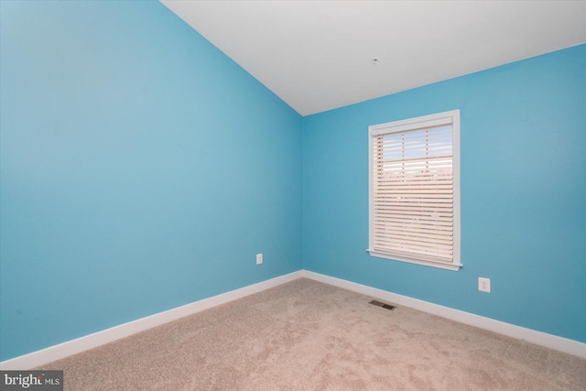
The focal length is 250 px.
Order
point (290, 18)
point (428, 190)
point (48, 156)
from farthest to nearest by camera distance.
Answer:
point (428, 190) → point (290, 18) → point (48, 156)

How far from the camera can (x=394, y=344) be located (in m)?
2.01

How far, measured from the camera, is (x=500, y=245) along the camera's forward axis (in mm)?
2236

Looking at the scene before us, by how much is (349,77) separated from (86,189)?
2.68 metres

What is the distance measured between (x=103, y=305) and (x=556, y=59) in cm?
410

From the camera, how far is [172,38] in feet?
8.05

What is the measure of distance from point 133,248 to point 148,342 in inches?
30.5

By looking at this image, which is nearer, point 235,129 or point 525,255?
point 525,255

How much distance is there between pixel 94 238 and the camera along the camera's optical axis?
2004mm

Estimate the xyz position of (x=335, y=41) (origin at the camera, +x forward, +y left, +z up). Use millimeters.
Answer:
(2393, -400, 1444)

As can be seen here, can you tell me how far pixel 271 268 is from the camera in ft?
11.1

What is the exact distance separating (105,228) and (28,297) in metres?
0.60

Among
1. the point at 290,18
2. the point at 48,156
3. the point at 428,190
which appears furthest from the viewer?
the point at 428,190

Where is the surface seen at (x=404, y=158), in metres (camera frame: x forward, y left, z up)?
(2.85, -1.25, 0.41)

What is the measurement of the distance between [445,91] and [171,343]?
338cm

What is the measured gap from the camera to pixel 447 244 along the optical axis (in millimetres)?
2529

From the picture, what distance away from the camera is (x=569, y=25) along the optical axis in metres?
1.82

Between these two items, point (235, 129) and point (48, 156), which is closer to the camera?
point (48, 156)

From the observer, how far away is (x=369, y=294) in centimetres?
306

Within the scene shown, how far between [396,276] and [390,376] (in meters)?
1.35

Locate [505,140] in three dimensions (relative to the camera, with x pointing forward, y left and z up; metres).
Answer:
(2.22, -1.85, 0.48)

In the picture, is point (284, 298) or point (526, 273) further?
point (284, 298)

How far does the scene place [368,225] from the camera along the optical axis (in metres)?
3.11
